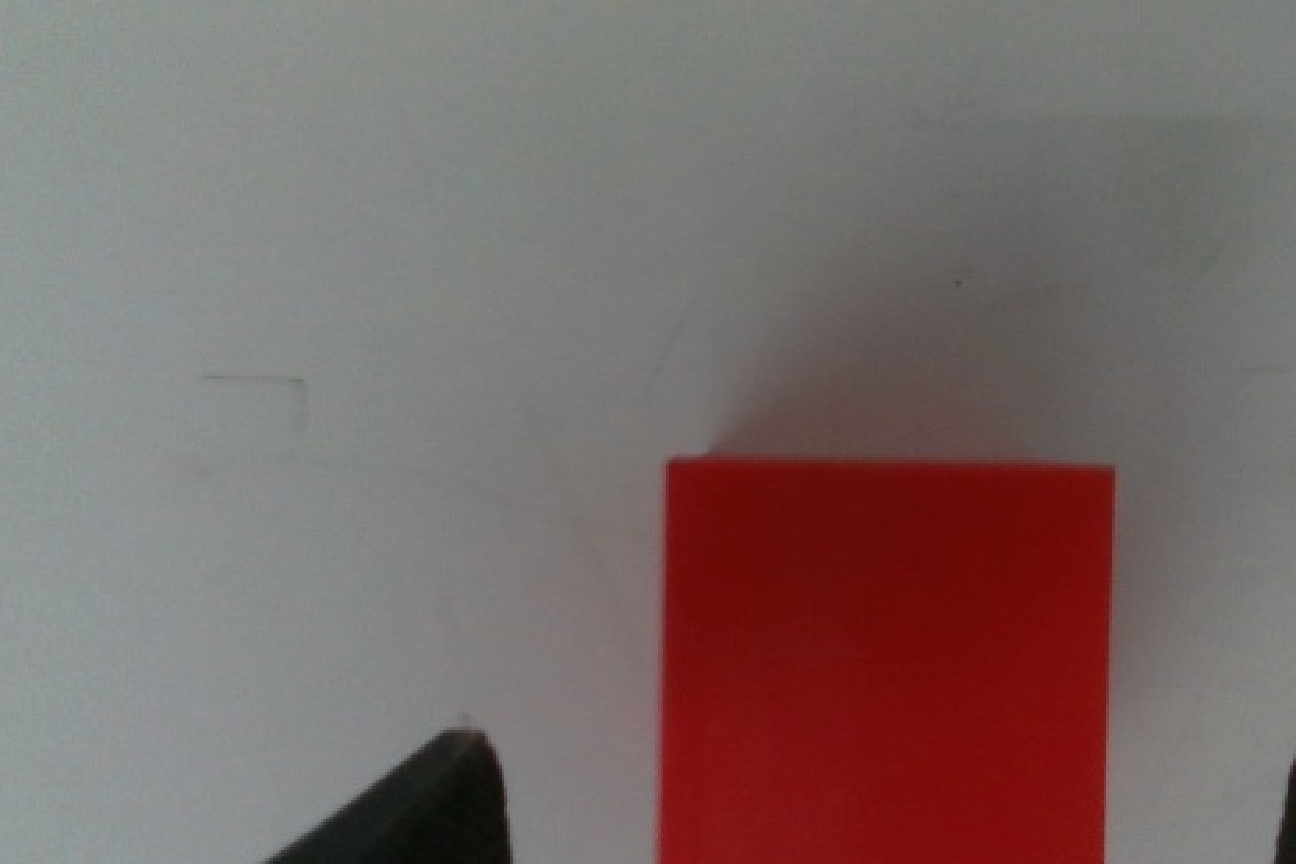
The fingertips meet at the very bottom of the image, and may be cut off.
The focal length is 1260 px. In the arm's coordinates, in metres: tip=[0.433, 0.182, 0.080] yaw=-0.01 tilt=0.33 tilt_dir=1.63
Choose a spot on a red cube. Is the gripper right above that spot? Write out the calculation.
Red cube: at (887, 692)
Where the gripper would land: (883, 768)
Offset right in the image ≈ 0.000 m
Offset up in the image ≈ 0.009 m
Image right, in the arm's axes = (cos(yaw), sin(yaw)) = (cos(-0.01), sin(-0.01)) = (1.000, -0.010)
Image up, in the arm's axes = (-sin(yaw), cos(yaw)) = (0.010, 1.000)
Move = offset right × image right + offset up × image up = 0.000 × (1.000, -0.010) + 0.009 × (0.010, 1.000) = (0.000, 0.009) m
Goal = tip + move = (0.433, 0.182) + (0.000, 0.009) = (0.433, 0.191) m
Length of the move = √(0.000² + 0.009²) = 0.009 m
Lined up (within 0.02 m)? 0.009 < 0.02, so yes
